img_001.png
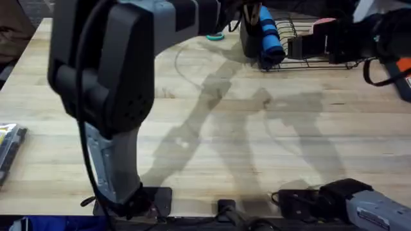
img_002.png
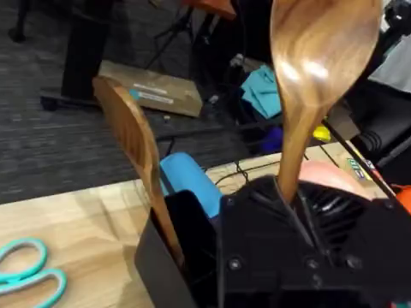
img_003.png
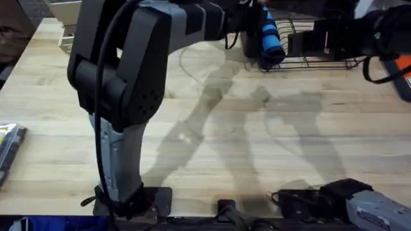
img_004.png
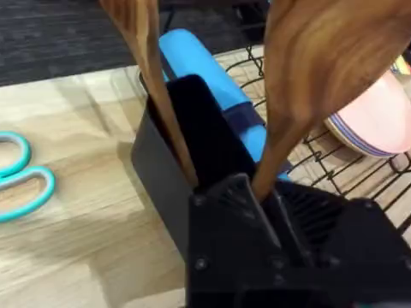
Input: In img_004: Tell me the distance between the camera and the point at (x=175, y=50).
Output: 1.0ft.
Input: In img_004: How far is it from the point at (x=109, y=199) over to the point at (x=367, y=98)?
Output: 1.4ft.
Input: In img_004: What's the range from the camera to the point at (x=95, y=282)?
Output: 0.8ft.
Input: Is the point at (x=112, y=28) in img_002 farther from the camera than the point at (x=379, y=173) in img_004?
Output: Yep.
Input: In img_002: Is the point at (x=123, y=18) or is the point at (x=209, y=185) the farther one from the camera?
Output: The point at (x=123, y=18).
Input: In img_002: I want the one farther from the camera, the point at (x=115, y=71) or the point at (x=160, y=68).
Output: The point at (x=160, y=68).
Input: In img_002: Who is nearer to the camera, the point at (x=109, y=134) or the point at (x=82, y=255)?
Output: The point at (x=82, y=255).
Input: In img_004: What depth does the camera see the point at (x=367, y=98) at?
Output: 1.6ft.
